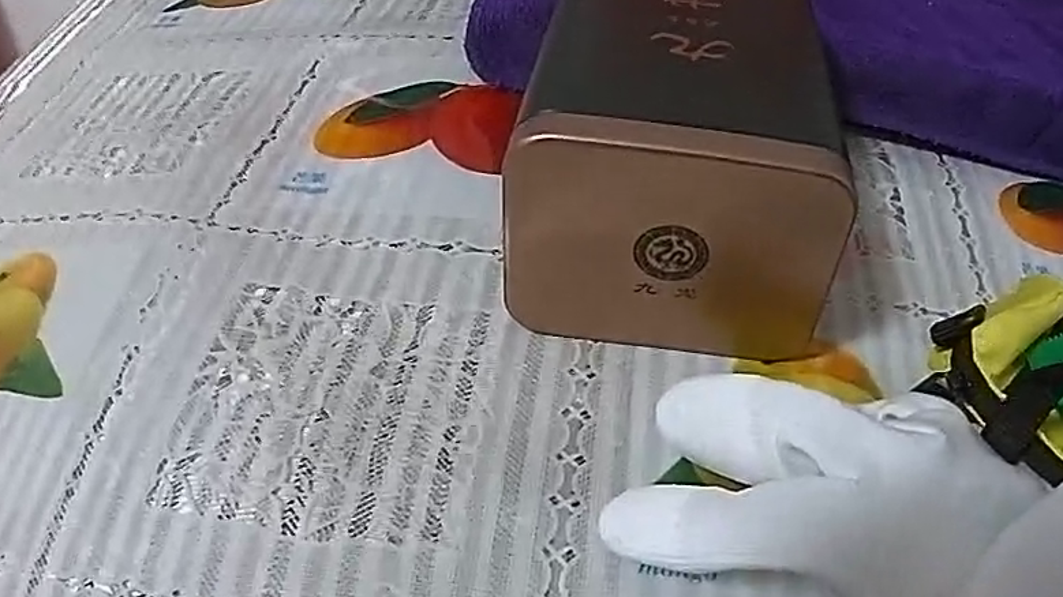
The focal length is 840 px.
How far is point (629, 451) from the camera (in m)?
0.20
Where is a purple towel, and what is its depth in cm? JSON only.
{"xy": [1018, 55], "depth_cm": 35.8}
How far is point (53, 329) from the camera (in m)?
0.20
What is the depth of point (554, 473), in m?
0.19
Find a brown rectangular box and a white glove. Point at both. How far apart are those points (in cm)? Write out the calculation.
Brown rectangular box: at (677, 190), depth: about 18.0 cm
White glove: at (950, 559), depth: about 14.3 cm
Difference in the image plane: about 9.0 cm
Depth difference = 18.0 - 14.3 = 3.7 cm
Straight-line distance = sqrt(difference in the image plane^2 + depth difference^2) = sqrt(9.0^2 + 3.7^2) = 9.7 cm
